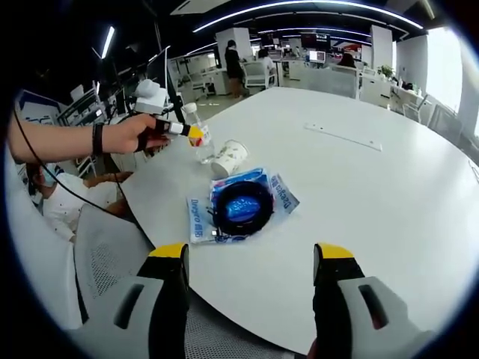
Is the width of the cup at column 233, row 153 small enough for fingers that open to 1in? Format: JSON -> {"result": false}
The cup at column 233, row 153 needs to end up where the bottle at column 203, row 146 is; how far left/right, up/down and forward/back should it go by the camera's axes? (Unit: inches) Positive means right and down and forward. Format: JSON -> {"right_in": -3.3, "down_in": -1.1, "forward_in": 1.6}
